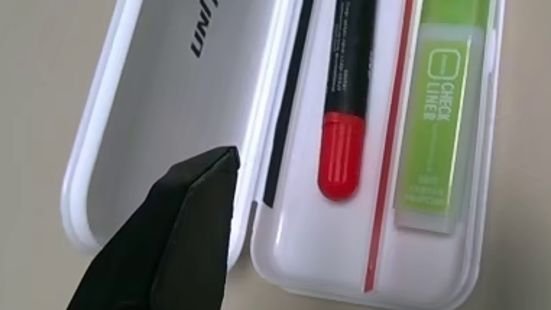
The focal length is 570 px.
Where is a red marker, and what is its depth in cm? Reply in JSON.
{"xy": [346, 61], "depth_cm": 23.7}
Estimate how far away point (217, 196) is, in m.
0.109
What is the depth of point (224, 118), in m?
0.217
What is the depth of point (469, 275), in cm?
20.7
